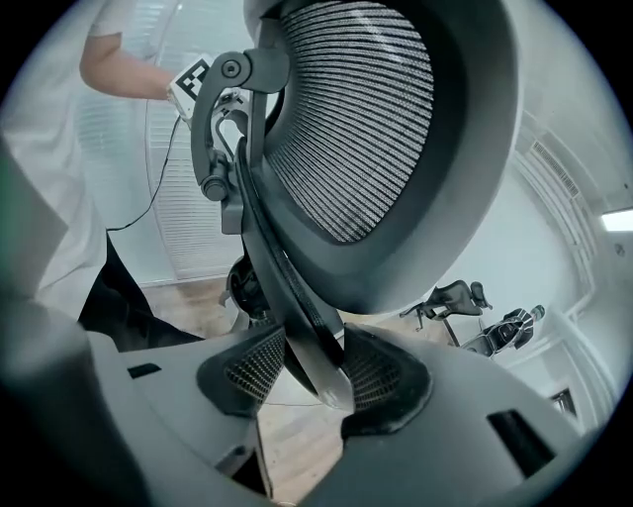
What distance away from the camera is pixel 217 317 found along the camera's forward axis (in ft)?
2.889

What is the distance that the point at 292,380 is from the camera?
85.3 centimetres

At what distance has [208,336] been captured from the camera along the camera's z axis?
780mm

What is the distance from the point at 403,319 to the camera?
176.4cm

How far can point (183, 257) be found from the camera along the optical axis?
2.385ft

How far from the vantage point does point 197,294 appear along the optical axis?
0.886 m

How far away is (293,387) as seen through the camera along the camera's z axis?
0.828 m

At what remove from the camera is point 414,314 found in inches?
74.97
